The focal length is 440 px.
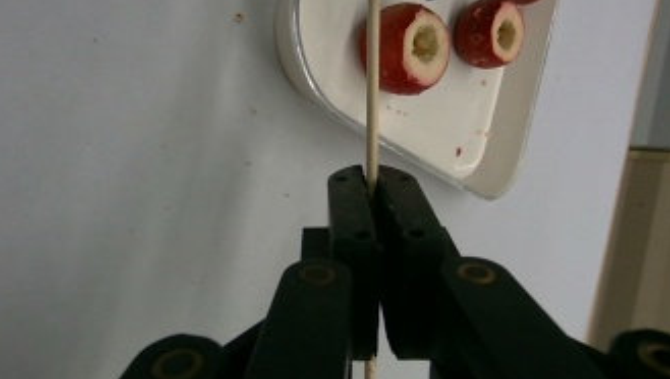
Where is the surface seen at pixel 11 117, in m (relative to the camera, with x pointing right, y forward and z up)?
(-0.068, 0.091, 0.015)

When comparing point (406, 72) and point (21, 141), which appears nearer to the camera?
point (21, 141)

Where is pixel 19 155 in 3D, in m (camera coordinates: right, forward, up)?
(-0.067, 0.092, 0.007)

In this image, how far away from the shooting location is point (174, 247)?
11.9 cm

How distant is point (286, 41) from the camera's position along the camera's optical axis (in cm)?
12.1

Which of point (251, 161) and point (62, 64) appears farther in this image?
point (251, 161)

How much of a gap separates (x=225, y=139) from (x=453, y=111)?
114 mm

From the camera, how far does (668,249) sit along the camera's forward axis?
124.9cm

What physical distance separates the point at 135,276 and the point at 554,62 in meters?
0.270

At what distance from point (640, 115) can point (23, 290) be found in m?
1.692

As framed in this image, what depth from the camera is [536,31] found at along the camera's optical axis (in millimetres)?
225

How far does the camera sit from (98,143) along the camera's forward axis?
0.103m

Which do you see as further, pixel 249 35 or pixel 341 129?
pixel 341 129

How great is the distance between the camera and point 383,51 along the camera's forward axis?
14.3cm

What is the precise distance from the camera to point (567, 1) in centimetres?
27.9

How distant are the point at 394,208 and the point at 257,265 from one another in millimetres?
72

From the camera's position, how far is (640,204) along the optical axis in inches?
51.65

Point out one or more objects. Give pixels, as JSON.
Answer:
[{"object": "thin wooden skewer", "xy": [371, 84]}]
